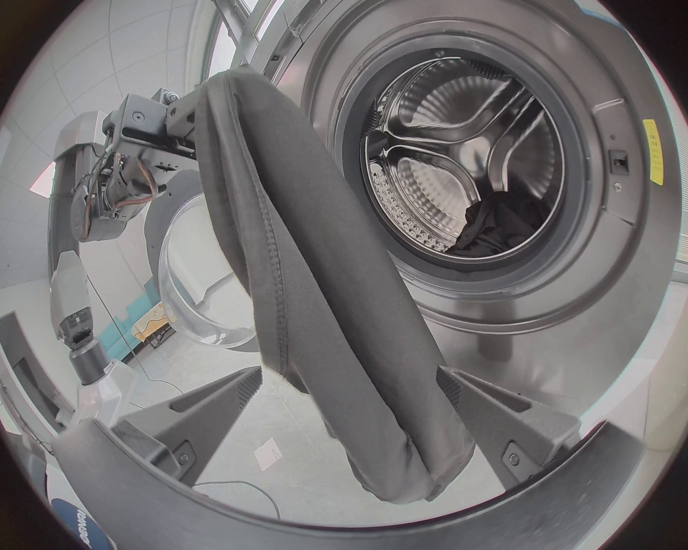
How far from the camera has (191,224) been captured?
0.918 ft

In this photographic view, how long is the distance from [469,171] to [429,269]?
0.276 metres

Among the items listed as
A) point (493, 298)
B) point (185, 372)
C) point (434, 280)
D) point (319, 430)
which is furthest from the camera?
point (185, 372)

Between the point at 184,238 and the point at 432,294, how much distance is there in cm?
46.1

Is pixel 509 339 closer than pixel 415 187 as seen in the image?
Yes

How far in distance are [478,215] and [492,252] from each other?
0.279ft

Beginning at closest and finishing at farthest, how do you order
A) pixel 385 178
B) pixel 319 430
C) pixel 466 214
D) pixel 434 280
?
1. pixel 434 280
2. pixel 466 214
3. pixel 319 430
4. pixel 385 178

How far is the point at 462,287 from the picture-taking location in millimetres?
240

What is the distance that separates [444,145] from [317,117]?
30.9 cm

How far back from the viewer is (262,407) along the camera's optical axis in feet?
1.772

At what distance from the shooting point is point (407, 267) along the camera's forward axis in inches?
11.79

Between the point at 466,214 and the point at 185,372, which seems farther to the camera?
the point at 185,372

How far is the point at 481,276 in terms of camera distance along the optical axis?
0.225m

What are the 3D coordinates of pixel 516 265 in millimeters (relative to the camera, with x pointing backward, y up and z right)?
(-186, 13, 220)

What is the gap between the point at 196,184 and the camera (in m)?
0.258

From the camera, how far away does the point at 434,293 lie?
0.923ft

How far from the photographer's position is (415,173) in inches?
18.18

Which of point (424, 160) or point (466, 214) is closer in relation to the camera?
point (466, 214)

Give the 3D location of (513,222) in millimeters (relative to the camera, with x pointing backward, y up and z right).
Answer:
(-245, 90, 290)

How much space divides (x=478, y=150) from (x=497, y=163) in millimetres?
50

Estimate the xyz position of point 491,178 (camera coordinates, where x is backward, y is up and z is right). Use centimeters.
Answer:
(-31.2, 21.2, 31.8)

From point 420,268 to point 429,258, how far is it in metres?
0.031

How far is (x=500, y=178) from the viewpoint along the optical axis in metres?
0.296
